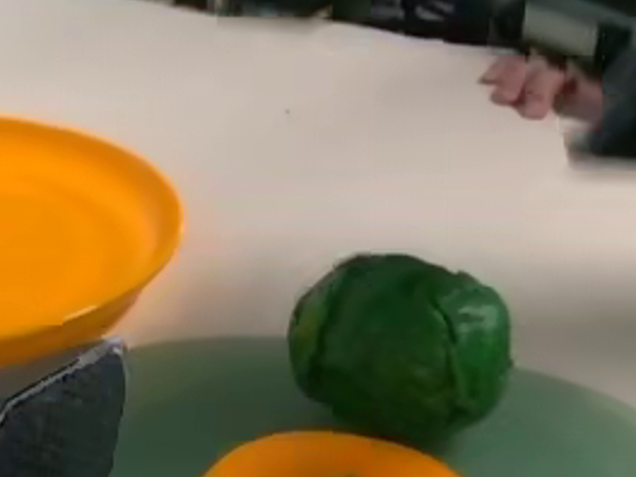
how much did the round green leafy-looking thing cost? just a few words can't tell from the photo
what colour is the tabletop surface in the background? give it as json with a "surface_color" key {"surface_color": "white"}
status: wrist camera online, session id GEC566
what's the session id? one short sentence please the session id is GEC566.
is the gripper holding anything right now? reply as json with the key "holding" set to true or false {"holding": false}
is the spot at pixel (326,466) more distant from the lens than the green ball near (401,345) No
